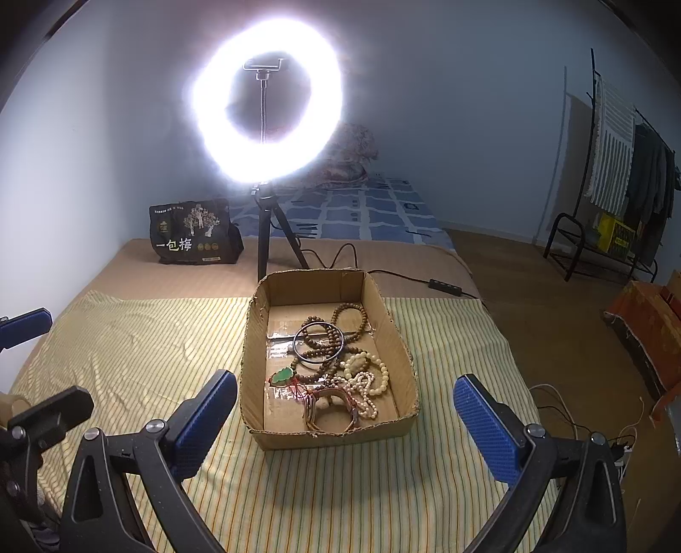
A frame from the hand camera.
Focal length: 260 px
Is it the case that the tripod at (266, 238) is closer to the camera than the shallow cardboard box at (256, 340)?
Nope
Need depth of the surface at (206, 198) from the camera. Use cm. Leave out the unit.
107.2
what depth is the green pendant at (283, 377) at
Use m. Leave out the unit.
0.312
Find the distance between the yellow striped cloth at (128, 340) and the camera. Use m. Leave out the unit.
0.341
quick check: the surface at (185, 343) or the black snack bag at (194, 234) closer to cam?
surface at (185, 343)
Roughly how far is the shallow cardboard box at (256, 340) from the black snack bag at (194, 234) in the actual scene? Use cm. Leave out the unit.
36.1
